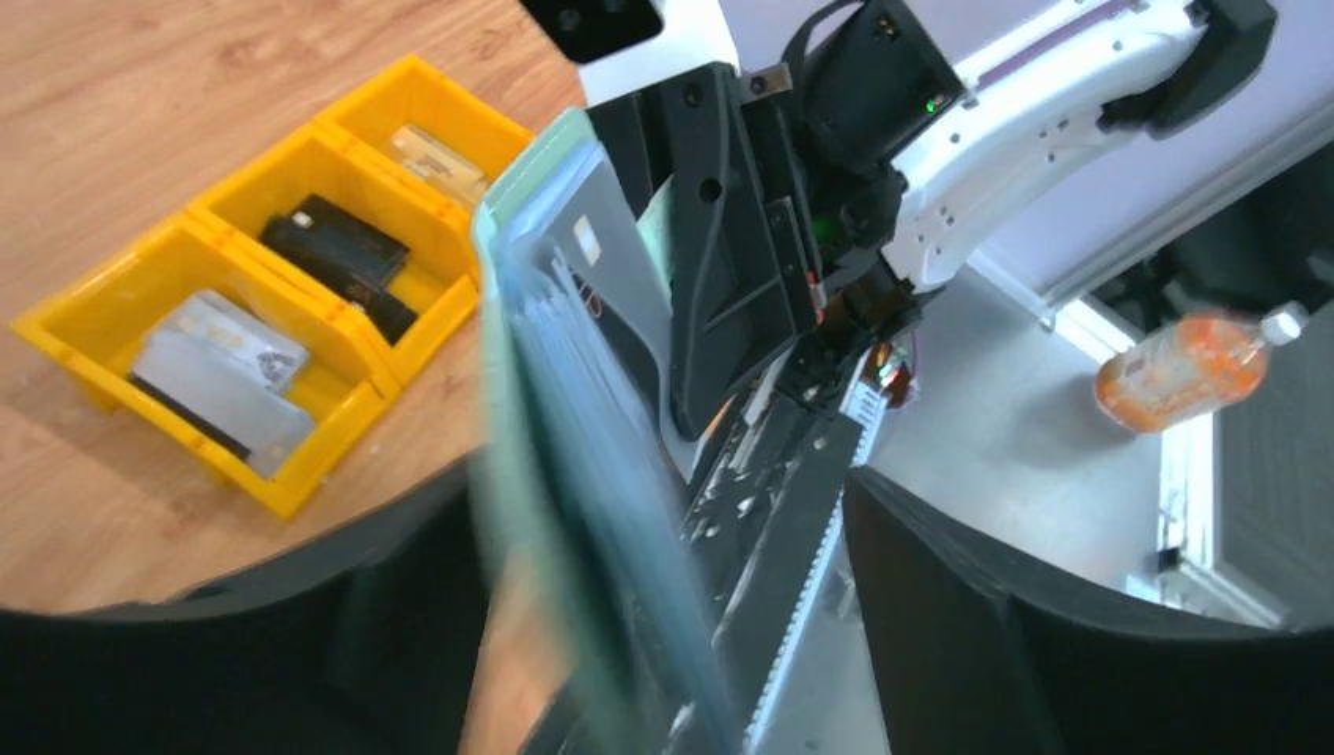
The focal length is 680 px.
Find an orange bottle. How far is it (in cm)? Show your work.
Location: (1197, 365)
Edges: (1186, 317), (1222, 406)
Size in the image = √((1222 − 1186)² + (406 − 317)²) = 96 px
Physical size ≈ 11.0 cm
Depth = focal length × physical size ÷ size in the image = 680 × 11.0 ÷ 96 = 77.9 cm
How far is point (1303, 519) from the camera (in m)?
2.507
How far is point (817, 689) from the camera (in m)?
0.552
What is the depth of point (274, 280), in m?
0.452
